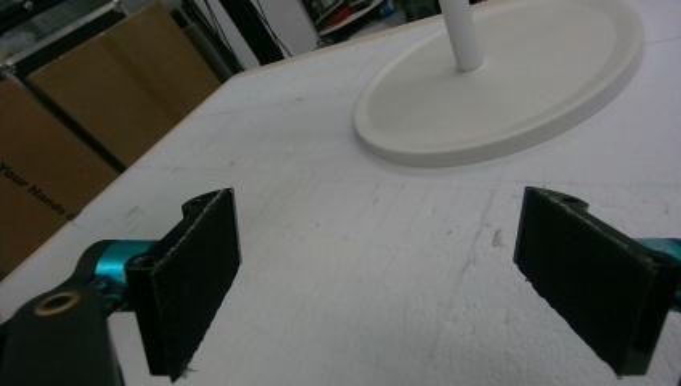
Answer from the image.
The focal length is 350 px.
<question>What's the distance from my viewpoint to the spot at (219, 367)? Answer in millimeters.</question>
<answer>The distance between the lens and the spot at (219, 367) is 193 mm.</answer>
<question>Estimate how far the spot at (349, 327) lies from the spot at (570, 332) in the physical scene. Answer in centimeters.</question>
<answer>Taking depth into account, the spot at (570, 332) and the spot at (349, 327) are 9.3 cm apart.</answer>
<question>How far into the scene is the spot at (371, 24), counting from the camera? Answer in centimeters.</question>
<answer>In camera coordinates, the spot at (371, 24) has a depth of 284.1 cm.</answer>
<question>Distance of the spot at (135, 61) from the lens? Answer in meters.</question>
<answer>The range from the camera to the spot at (135, 61) is 1.618 m.</answer>
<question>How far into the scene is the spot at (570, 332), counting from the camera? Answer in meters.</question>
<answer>Measured from the camera, the spot at (570, 332) is 0.127 m away.</answer>
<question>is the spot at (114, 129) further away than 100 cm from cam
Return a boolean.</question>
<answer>True</answer>
